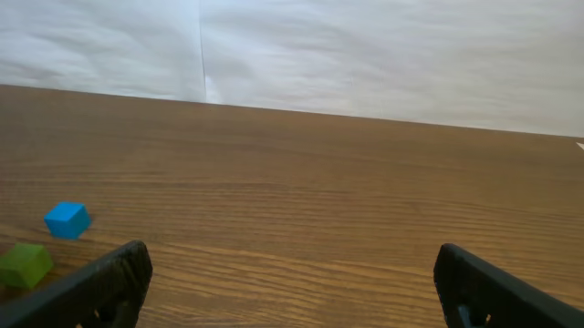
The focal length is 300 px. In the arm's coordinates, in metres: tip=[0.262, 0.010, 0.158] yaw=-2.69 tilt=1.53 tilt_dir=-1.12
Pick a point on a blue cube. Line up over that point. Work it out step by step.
Blue cube: pixel (67, 219)
Spot straight below the gripper: below the image
Offset right in the image ≈ -0.221 m
Offset up in the image ≈ 0.157 m
Image right, in the arm's axes = (cos(yaw), sin(yaw)) = (cos(-2.69), sin(-2.69)) = (-0.900, -0.436)
Image up, in the arm's axes = (-sin(yaw), cos(yaw)) = (0.436, -0.900)
Move = offset right × image right + offset up × image up = -0.221 × (-0.900, -0.436) + 0.157 × (0.436, -0.900) = (0.267, -0.045) m
New position = tip + move = (0.262, 0.010) + (0.267, -0.045) = (0.529, -0.035) m
Length of the move = √(0.267² + (-0.045)²) = 0.271 m
Lined up before the move (within 0.02 m)? 0.271 ≥ 0.02, so no
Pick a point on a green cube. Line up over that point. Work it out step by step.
Green cube: pixel (25, 264)
Spot straight below the gripper: below the image
Offset right in the image ≈ -0.222 m
Offset up in the image ≈ 0.102 m
Image right, in the arm's axes = (cos(yaw), sin(yaw)) = (cos(-2.69), sin(-2.69)) = (-0.900, -0.436)
Image up, in the arm's axes = (-sin(yaw), cos(yaw)) = (0.436, -0.900)
Move = offset right × image right + offset up × image up = -0.222 × (-0.900, -0.436) + 0.102 × (0.436, -0.900) = (0.244, 0.005) m
New position = tip + move = (0.262, 0.010) + (0.244, 0.005) = (0.506, 0.015) m
Length of the move = √(0.244² + 0.005²) = 0.244 m
Lined up before the move (within 0.02 m)? 0.244 ≥ 0.02, so no
